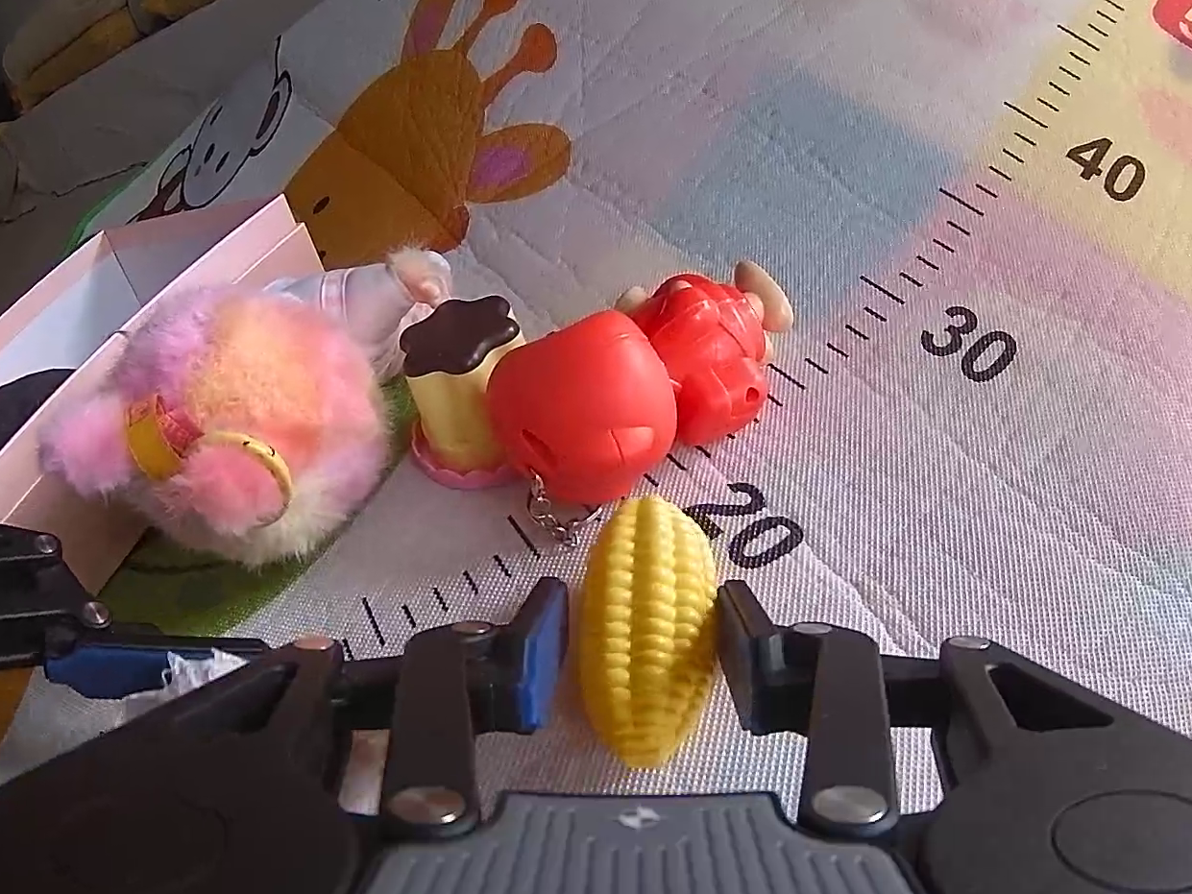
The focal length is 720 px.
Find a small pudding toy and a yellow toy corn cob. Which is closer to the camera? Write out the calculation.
Small pudding toy: pixel (457, 383), depth ≈ 20.2 cm
Yellow toy corn cob: pixel (644, 623), depth ≈ 12.9 cm
Comparison: 12.9 < 20.2
Closer: yellow toy corn cob
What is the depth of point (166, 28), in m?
1.062
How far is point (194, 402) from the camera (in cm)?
15.4
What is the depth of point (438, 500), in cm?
21.6
